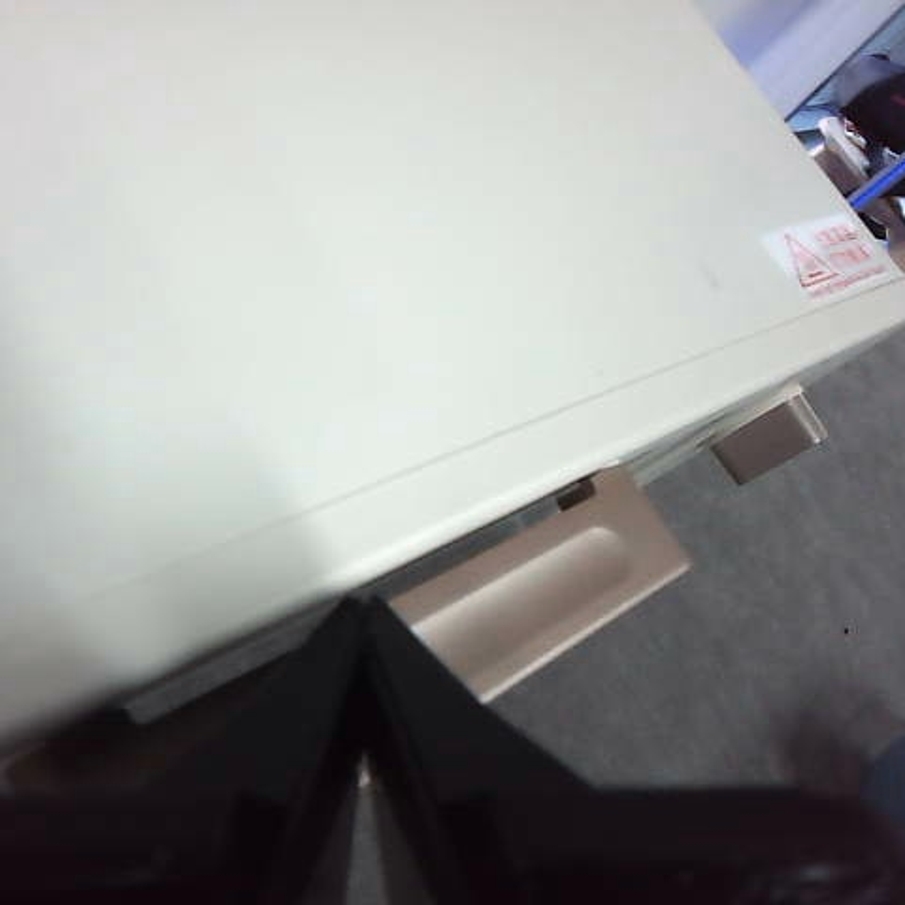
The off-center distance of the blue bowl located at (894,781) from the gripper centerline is 24 cm right.
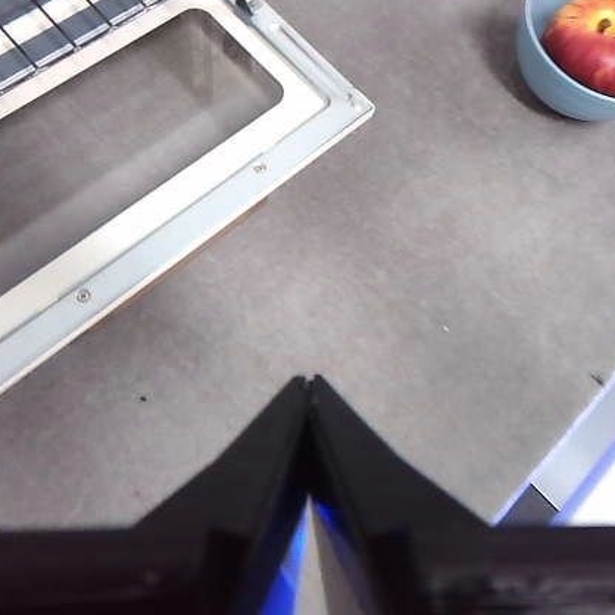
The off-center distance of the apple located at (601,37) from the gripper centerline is 19 cm right.
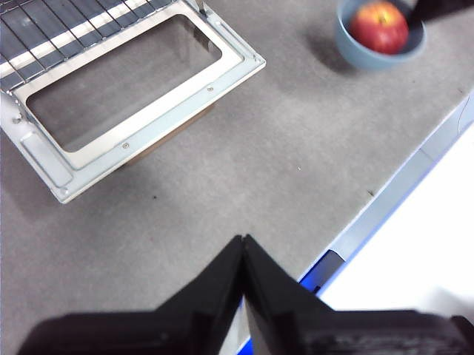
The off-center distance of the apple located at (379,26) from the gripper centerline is 18 cm right.
